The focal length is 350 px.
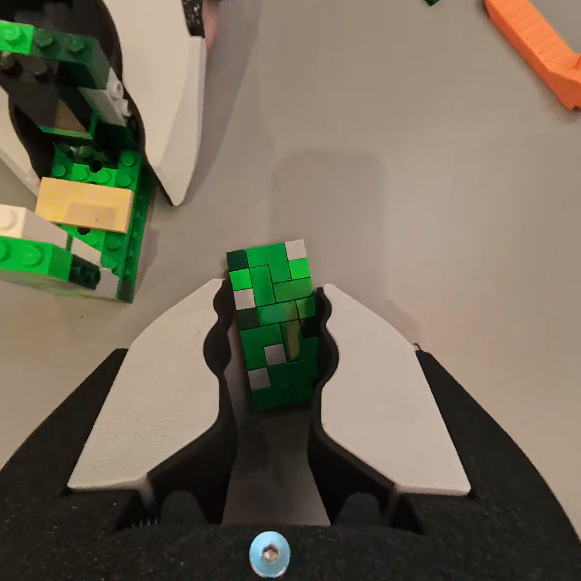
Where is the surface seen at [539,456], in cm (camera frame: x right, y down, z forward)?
(10.3, 7.1, 14.7)

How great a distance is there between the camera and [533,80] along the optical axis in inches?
6.95

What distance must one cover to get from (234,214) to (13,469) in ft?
0.379

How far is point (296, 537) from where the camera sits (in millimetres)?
49

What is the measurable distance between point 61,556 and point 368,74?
195mm

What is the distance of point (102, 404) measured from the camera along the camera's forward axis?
73 millimetres

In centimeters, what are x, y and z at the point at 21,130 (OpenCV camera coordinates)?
(-9.1, -5.3, 11.7)

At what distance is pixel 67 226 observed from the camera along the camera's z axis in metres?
0.126

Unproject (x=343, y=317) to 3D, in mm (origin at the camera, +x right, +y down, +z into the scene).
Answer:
(15, 9, 106)

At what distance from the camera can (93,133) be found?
11.3 centimetres

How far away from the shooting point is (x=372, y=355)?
92 mm

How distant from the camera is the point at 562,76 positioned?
16.9 cm

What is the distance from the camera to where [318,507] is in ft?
0.441

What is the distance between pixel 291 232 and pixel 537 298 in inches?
4.40

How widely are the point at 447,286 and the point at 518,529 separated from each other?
112 mm

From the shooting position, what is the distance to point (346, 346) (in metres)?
0.095
